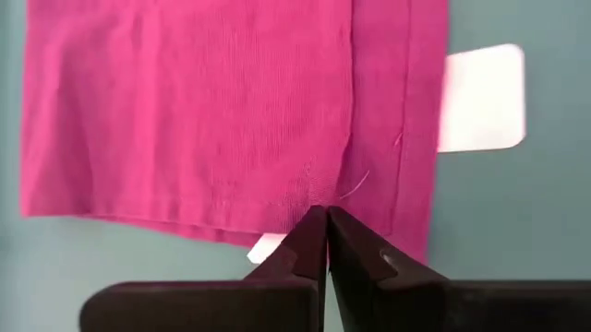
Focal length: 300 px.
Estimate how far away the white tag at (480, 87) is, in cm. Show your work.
Actual size ≈ 3.7 cm
Edge pixels: (479, 49), (482, 149)
Apparent size = √((482 - 479)² + (149 - 49)²) = 100 px
Distance from the camera = focal length · actual size / apparent size = 300 · 3.7 / 100 = 11.1 cm
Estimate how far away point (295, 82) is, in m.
0.13
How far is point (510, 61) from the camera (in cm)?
10.4
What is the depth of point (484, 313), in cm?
3.6
